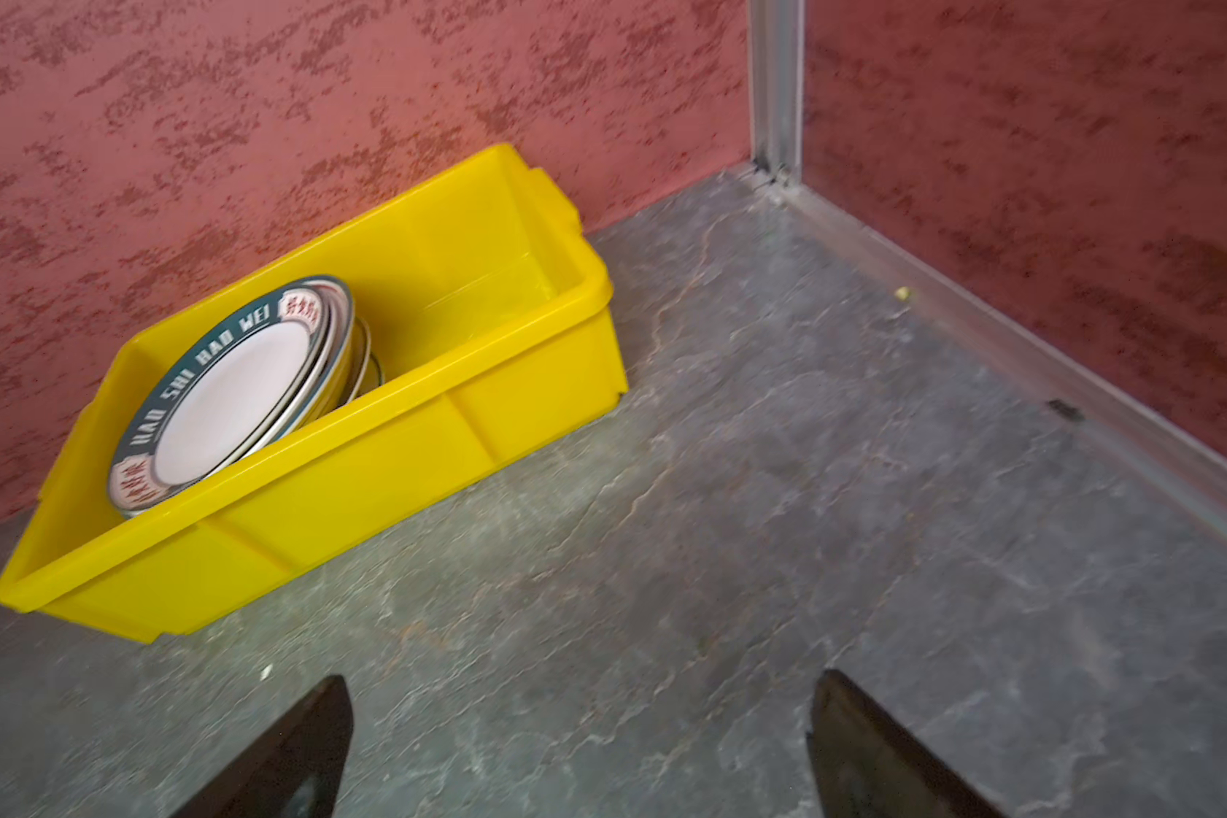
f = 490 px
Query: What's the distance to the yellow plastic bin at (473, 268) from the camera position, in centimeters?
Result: approx. 45.6 cm
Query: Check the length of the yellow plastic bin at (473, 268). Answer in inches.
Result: approx. 14.0 in
